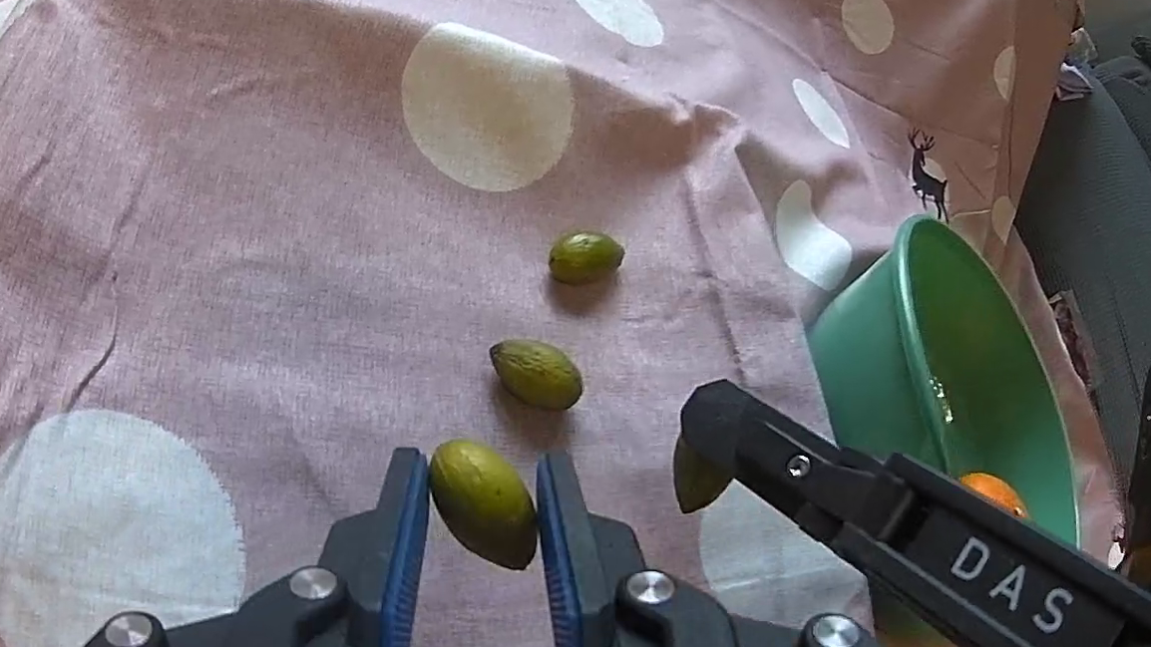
Operator: Work out how far the pink cloth at (108, 205) is from the camera's viewpoint. Give it in centimetres.
Robot: Approx. 14.5 centimetres.
Operator: Estimate the physical length of the small green fruit at (535, 372) from the picture. Give it in centimetres.
Robot: Approx. 2.7 centimetres.
Operator: If you measured straight from the pink cloth at (108, 205) to the small green fruit at (535, 372) with a ruler, what would you get, in centimetres?
Robot: Approx. 13.1 centimetres.
Operator: For a two-finger grasp, how wide is the small green fruit at (535, 372), in centimetres?
Robot: Approx. 1.8 centimetres.
